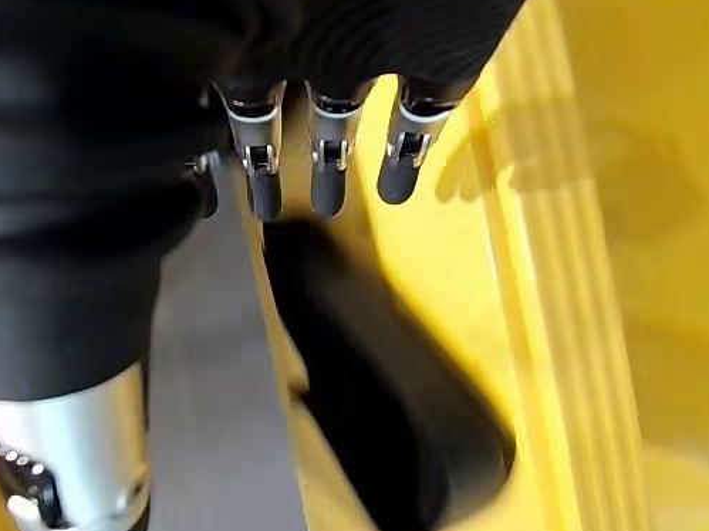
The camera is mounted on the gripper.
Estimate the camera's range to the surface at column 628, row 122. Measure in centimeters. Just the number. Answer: 19.9
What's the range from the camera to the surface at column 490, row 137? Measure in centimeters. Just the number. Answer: 15.4
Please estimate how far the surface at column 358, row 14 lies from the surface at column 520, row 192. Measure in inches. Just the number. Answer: 4.0
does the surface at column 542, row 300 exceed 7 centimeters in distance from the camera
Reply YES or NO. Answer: YES
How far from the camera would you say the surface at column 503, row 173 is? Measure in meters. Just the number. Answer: 0.154
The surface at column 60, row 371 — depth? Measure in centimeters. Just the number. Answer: 5.8
